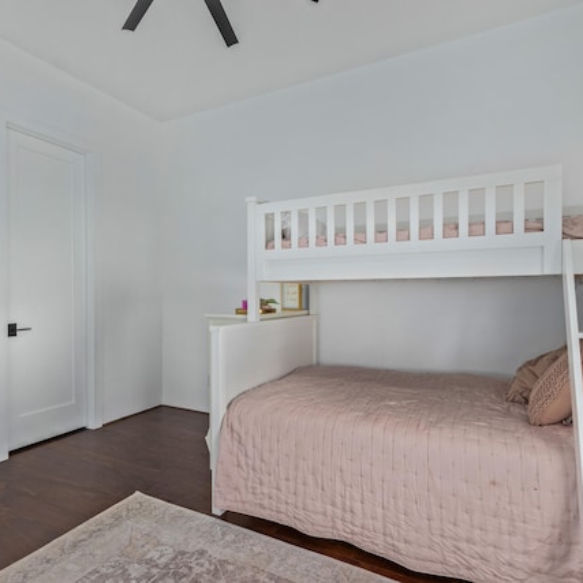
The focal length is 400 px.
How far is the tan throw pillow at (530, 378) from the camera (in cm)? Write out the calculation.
Opposite edges: (563, 345), (519, 404)
True size ≈ 34.5 cm
Size in the image = √((563 - 519)² + (404 - 345)²) = 74 px
Distance from the camera = focal length · true size / size in the image = 400 · 34.5 / 74 = 186.5 cm
